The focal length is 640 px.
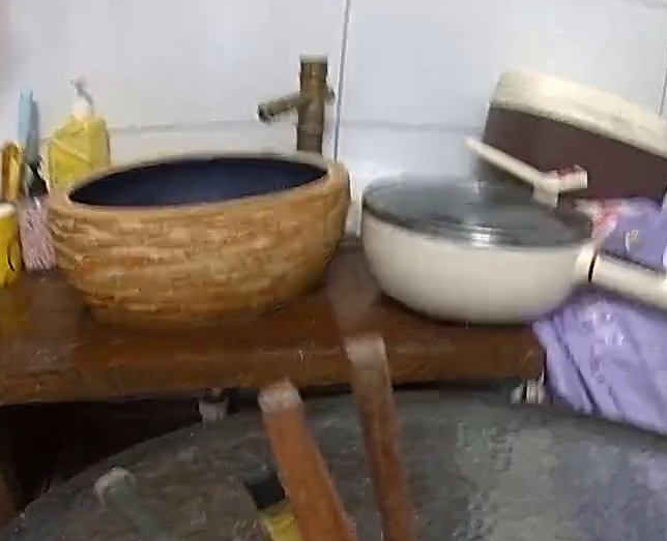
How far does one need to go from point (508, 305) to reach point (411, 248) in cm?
12.7

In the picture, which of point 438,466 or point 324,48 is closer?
point 438,466

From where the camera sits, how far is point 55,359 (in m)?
0.661

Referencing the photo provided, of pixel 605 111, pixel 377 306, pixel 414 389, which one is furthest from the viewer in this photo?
pixel 605 111

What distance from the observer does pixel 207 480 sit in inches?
18.56

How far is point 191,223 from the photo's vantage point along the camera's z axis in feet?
2.097

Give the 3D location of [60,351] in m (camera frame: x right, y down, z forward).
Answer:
(-0.314, 0.075, 0.677)

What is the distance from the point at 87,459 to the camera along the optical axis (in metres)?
0.899

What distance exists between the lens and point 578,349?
704 millimetres

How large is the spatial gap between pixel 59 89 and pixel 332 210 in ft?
1.902

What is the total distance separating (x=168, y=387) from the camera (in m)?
0.658

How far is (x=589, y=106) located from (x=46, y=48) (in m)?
0.866

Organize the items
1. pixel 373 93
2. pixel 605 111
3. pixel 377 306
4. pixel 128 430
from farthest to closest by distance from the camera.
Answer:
pixel 373 93
pixel 128 430
pixel 605 111
pixel 377 306

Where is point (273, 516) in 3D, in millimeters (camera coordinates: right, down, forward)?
(-13, 50, 124)

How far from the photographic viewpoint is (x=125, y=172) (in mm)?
900

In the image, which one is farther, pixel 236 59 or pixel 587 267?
pixel 236 59

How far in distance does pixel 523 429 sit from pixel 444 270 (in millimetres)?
209

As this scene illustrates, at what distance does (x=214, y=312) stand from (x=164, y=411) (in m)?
0.343

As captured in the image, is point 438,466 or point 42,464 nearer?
point 438,466

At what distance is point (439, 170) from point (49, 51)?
0.712 meters

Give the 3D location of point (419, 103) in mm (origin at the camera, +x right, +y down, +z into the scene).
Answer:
(136, -289, 1059)

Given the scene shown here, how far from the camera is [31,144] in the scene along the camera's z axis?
0.969 m

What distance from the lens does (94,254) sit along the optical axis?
2.171 feet
